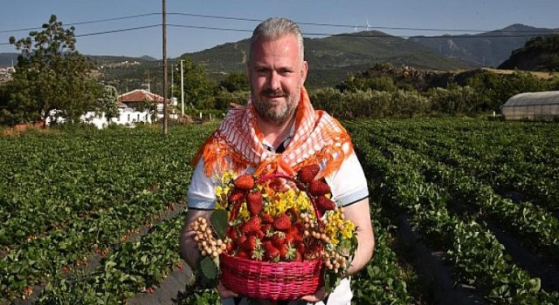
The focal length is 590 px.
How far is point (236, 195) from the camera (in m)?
2.260
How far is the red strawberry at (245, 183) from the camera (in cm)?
223.0
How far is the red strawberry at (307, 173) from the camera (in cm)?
229.1
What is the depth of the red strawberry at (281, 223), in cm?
218.8
